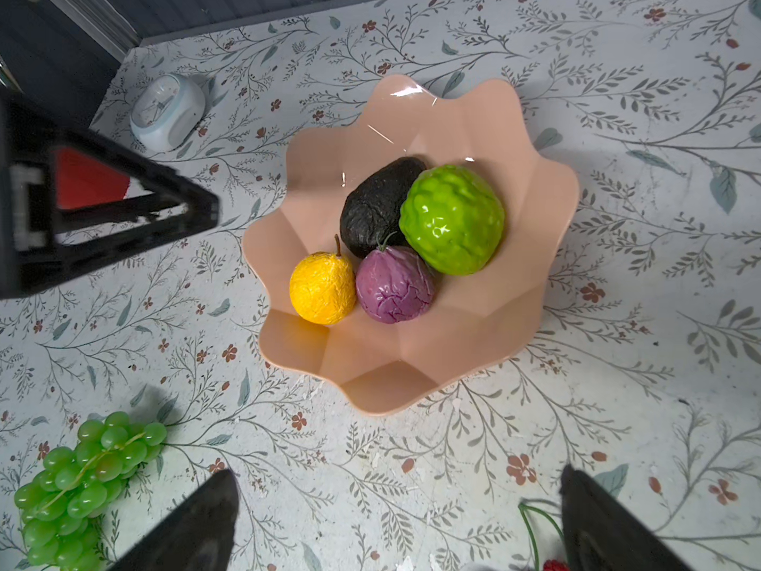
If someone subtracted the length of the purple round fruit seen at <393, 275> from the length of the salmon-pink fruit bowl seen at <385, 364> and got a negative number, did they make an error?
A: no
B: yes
B
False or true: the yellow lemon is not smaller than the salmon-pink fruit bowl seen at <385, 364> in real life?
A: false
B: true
A
